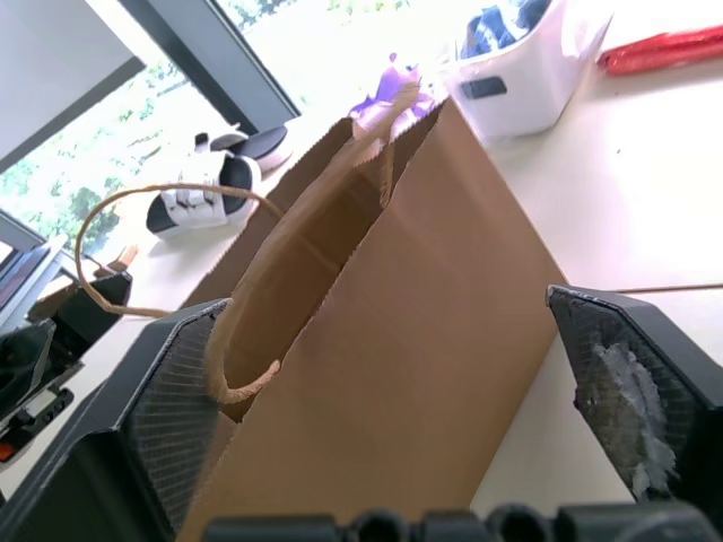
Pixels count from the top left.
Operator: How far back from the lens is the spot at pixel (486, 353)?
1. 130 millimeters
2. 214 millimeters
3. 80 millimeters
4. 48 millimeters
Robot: 2.
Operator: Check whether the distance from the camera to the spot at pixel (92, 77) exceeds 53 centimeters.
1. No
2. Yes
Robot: 2.
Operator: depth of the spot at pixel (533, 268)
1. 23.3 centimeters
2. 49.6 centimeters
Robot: 1.
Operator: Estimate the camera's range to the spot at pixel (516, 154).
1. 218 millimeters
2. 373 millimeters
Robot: 2.
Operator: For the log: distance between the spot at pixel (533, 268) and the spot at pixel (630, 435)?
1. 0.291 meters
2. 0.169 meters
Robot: 2.
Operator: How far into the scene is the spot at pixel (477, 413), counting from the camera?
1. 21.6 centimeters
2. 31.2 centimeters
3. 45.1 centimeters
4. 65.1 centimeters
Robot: 1.
